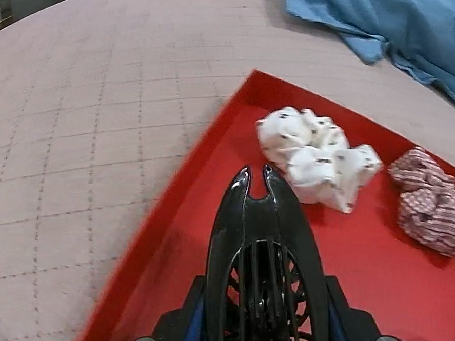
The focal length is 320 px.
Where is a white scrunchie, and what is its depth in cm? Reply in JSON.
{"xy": [321, 159], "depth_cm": 18.8}
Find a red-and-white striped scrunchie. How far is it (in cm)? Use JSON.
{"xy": [434, 208], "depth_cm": 21.0}
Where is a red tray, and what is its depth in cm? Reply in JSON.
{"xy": [413, 300], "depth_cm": 18.9}
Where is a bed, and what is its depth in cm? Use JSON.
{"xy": [39, 146], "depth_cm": 18.0}
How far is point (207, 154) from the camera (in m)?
0.198
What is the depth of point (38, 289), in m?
0.127
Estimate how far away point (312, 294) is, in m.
0.101
